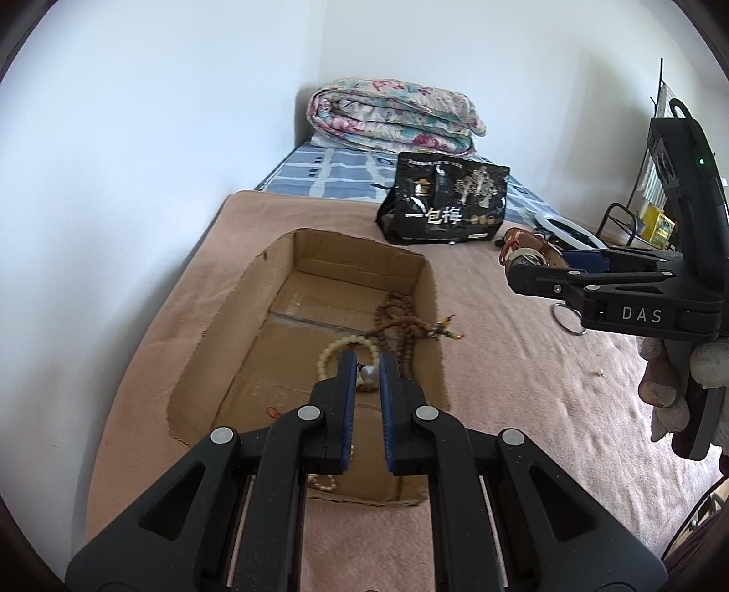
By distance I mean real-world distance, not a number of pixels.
Checking: how far is pixel (366, 392) from pixel (335, 64)?
1566 mm
I want to know how far pixel (389, 524) is from pixel (387, 82).
1216 mm
Tell me how far into the scene pixel (335, 64) sits, measured from the camera.
1138 mm
Checking: how far is pixel (440, 150) from my camera right now?
1055 mm
For this image, is pixel (389, 524) less than 340 mm away from the camera?
yes
How far from pixel (479, 60) is pixel (440, 150)?
774 mm
Relative to pixel (366, 392), how far back does pixel (387, 82) sit?
647 mm
